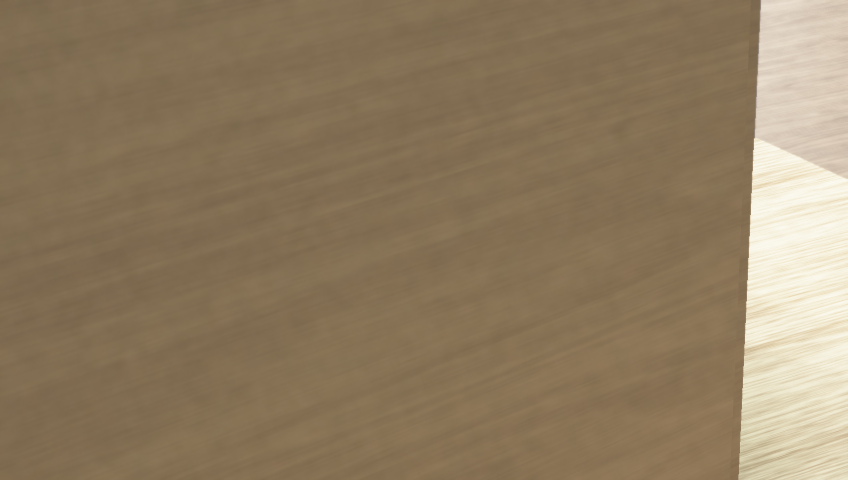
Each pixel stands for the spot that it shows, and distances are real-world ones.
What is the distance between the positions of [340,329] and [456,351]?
0.036 m

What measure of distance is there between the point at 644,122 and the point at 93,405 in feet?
0.503

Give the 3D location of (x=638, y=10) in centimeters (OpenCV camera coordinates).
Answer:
(5.1, -5.4, 38.4)

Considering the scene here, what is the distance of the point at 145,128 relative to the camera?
0.311 metres

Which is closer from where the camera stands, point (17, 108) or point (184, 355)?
point (17, 108)

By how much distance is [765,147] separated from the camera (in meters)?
0.876

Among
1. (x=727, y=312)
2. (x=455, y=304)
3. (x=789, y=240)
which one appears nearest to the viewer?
(x=455, y=304)

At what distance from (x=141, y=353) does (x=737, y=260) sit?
0.179m

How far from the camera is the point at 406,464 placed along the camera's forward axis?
1.248ft

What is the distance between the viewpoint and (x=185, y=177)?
0.319 meters

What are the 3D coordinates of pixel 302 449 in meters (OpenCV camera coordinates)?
(-0.027, 0.046, 0.359)

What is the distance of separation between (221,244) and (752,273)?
0.439 metres

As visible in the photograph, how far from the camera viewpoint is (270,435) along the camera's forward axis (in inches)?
13.86

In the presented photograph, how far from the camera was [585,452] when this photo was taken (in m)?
0.419

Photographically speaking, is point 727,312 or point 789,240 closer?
point 727,312

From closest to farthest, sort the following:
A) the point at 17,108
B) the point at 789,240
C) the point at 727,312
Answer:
the point at 17,108 → the point at 727,312 → the point at 789,240

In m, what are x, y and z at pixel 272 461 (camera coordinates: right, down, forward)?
(-0.033, 0.048, 0.355)

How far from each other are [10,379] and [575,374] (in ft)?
0.502

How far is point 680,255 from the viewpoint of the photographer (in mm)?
419

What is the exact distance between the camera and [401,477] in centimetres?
38.1

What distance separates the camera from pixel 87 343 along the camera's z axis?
317 mm

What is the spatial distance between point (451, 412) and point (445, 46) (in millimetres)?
89

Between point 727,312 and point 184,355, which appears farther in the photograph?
point 727,312
